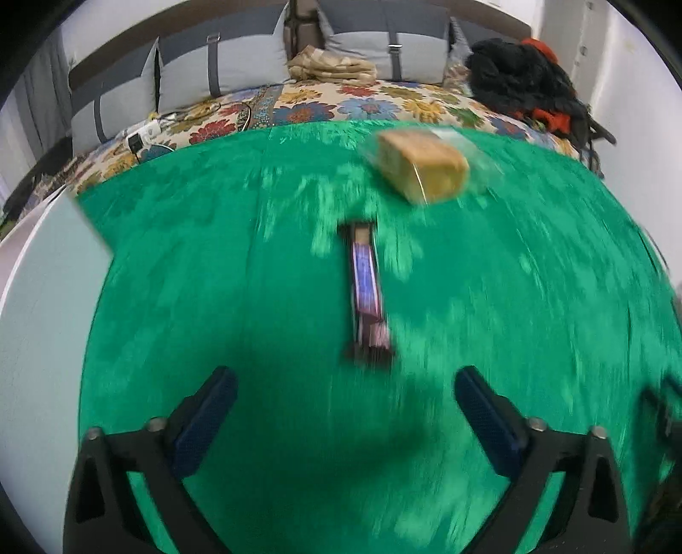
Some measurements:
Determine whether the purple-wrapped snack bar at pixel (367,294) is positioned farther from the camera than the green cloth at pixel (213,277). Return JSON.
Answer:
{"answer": false}
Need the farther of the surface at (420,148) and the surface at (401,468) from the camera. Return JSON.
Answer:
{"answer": "surface at (420,148)"}
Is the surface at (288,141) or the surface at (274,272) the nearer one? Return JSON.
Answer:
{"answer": "surface at (274,272)"}
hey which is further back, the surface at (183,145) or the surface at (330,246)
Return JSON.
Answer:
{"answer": "surface at (183,145)"}
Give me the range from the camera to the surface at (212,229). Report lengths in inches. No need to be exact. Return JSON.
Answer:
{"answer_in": 8}
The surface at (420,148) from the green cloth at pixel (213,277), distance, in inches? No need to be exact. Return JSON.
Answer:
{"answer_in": 8}
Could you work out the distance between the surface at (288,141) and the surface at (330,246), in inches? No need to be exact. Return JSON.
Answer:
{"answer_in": 8}
